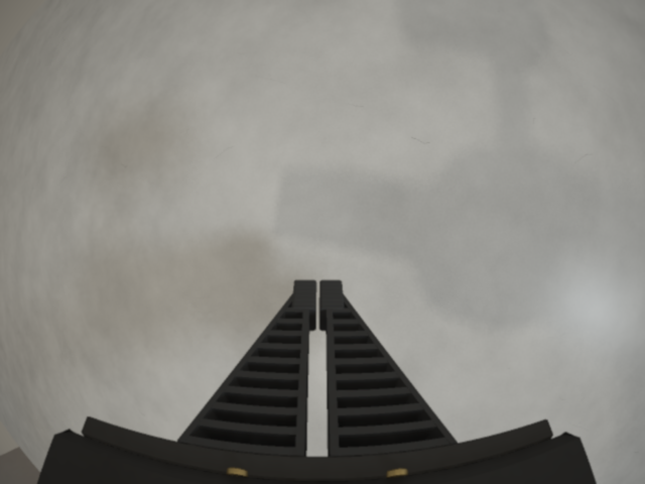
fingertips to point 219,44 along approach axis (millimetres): 144
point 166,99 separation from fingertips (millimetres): 187
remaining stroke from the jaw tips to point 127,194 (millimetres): 105
